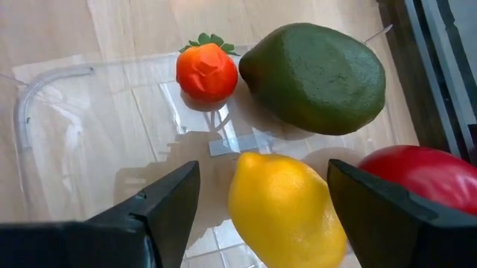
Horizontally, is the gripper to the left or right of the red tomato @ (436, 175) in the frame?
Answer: left
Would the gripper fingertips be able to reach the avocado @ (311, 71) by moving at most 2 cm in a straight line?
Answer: no
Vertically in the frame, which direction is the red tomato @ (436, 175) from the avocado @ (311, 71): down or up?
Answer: down
